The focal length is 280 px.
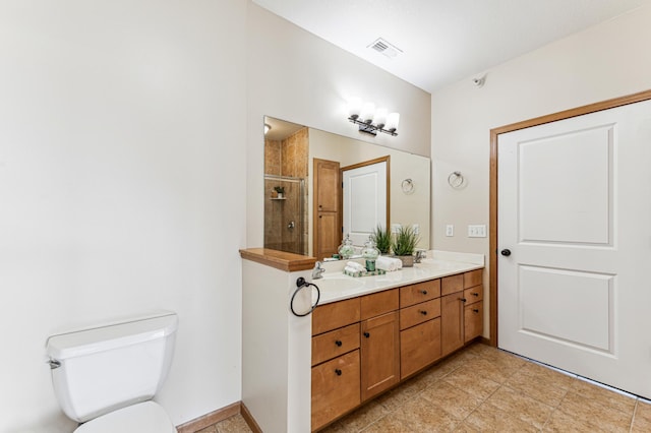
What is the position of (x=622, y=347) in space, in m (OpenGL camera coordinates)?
(2.10, -0.93, -1.95)

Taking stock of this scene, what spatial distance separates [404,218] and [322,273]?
1.10 metres

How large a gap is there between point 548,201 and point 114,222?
3.05m

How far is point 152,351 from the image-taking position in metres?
1.25

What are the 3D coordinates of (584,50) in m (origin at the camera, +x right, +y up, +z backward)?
(1.99, 1.28, -2.11)

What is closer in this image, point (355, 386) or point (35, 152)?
point (35, 152)

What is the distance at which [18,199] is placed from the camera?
1.16 metres

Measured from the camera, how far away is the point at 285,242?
1961mm

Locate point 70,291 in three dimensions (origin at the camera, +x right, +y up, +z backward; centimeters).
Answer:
(-116, -34, -125)

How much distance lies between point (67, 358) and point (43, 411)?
1.19 feet

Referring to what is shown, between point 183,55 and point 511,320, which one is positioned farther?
point 511,320

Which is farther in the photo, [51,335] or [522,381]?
[522,381]

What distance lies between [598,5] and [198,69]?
105 inches

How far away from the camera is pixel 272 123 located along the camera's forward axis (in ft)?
6.23

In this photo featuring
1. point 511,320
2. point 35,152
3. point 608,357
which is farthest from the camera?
point 511,320

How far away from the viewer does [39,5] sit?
47.2 inches

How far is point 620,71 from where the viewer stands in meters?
1.96

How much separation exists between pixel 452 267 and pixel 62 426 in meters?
2.73

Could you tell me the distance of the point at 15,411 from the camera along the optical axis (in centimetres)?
114

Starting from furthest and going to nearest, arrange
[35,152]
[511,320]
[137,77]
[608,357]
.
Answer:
[511,320], [608,357], [137,77], [35,152]

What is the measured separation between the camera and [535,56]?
236 cm

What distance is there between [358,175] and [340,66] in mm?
912

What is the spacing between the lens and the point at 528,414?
1710 millimetres
